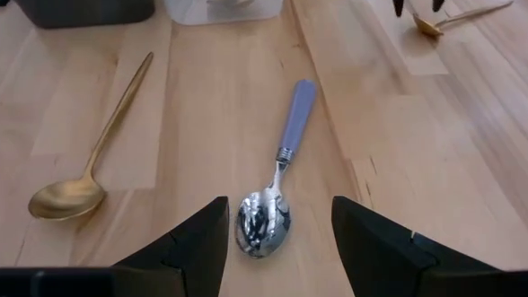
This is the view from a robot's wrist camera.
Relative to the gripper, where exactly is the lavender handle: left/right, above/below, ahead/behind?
right: 1.6 cm, up: 0.2 cm, forward: 13.1 cm

